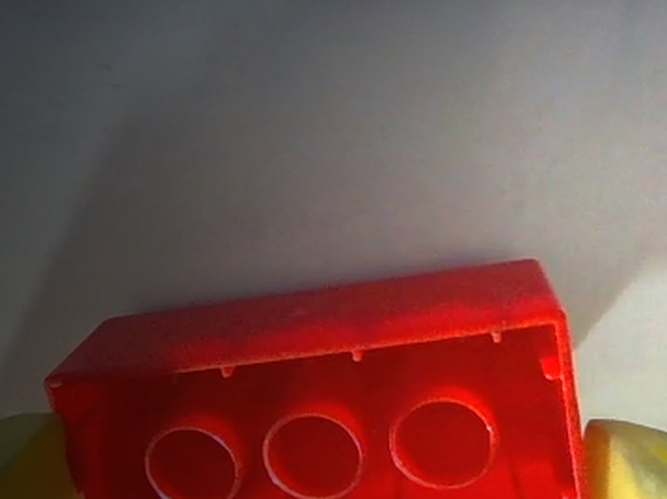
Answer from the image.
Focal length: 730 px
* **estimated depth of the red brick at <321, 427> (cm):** 9.3
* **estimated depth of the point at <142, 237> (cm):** 11.0
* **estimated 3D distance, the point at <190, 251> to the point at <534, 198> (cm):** 5.1
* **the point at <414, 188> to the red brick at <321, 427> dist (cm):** 3.5
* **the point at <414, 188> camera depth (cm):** 10.5
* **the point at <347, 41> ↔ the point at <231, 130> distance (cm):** 2.1
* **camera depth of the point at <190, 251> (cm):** 11.0
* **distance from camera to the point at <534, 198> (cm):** 10.4
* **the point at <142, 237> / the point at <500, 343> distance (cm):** 5.4
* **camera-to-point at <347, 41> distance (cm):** 9.9
